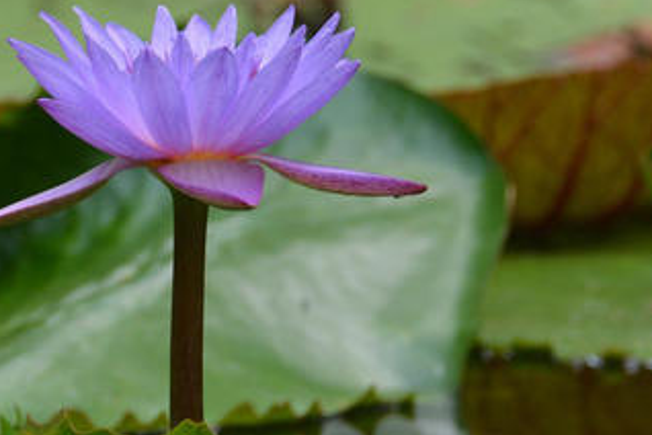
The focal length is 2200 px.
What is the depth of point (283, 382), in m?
0.780
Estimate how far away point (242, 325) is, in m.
0.793
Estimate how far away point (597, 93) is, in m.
0.968
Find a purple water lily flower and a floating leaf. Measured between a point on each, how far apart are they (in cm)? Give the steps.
Purple water lily flower: pixel (191, 109), depth: about 56.2 cm
Floating leaf: pixel (115, 282), depth: about 80.1 cm
Gap in the image plane: about 6.3 cm
Depth gap = 80.1 - 56.2 = 23.9 cm
Distance = sqrt(gap in the image plane^2 + depth gap^2) = sqrt(6.3^2 + 23.9^2) = 24.7 cm
